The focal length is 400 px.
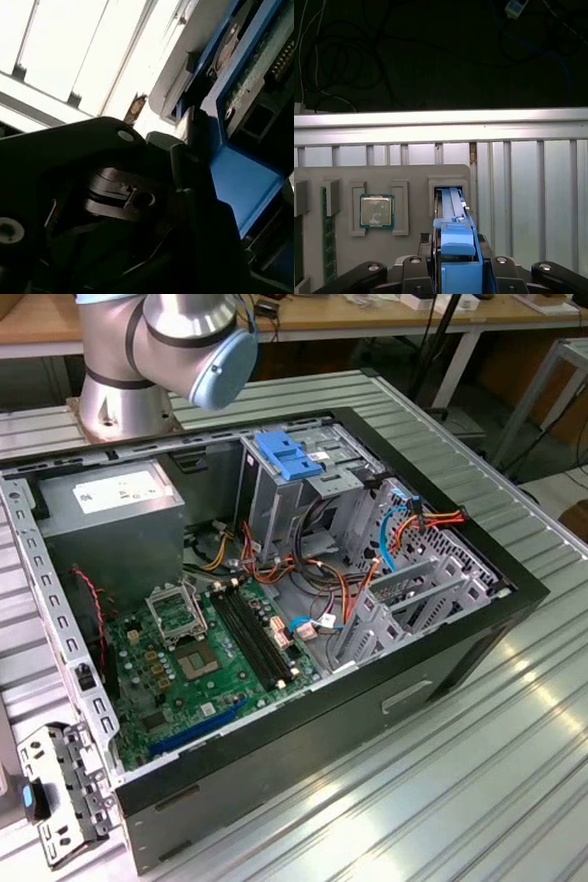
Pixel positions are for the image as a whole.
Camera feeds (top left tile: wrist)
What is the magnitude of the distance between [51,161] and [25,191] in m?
0.01

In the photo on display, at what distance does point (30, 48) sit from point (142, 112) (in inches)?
3.26

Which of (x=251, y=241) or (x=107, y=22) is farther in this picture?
(x=107, y=22)

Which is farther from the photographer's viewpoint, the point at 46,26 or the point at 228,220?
the point at 46,26

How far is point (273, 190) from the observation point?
120mm

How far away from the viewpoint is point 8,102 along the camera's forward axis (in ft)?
0.98

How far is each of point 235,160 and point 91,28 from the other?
17.8cm

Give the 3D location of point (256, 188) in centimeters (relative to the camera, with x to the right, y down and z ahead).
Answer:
(3.4, 1.3, 12.2)

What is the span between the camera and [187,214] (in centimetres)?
8.7

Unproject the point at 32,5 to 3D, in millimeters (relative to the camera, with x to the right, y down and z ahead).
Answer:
(-70, -87, 265)

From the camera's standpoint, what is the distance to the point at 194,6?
0.25m

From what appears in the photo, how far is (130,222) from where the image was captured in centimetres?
11.0

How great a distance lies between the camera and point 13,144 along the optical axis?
9.2 cm

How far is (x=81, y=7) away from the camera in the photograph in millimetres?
262

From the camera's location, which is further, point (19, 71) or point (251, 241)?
point (19, 71)

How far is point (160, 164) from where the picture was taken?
11.6 centimetres

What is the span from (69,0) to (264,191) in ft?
0.63
